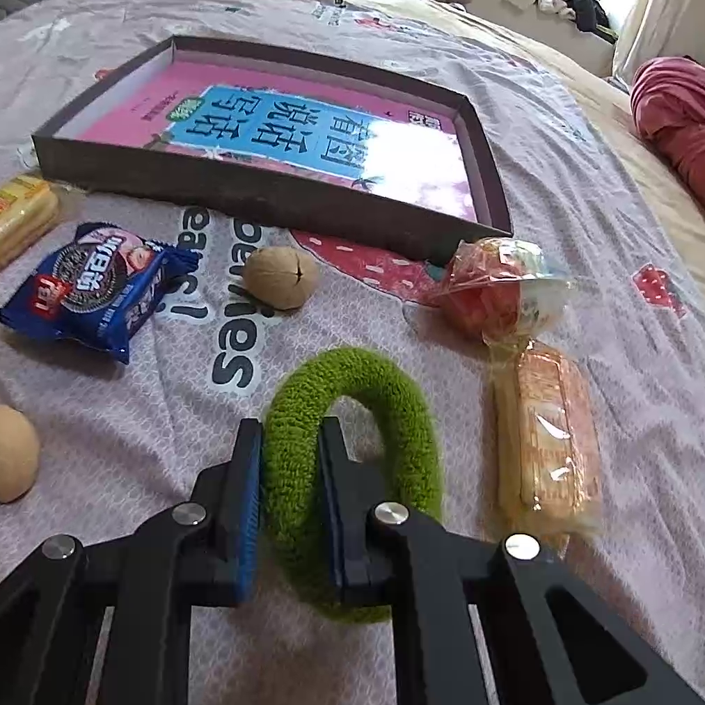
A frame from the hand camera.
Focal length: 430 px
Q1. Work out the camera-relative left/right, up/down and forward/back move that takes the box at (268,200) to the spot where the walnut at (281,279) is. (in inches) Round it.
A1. right by 0 inches, down by 2 inches and back by 2 inches

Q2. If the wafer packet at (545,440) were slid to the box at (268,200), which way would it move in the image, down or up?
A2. up

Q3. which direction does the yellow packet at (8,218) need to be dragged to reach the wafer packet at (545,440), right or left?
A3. right

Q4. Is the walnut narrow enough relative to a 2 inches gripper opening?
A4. yes

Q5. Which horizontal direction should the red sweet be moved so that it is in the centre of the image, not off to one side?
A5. left

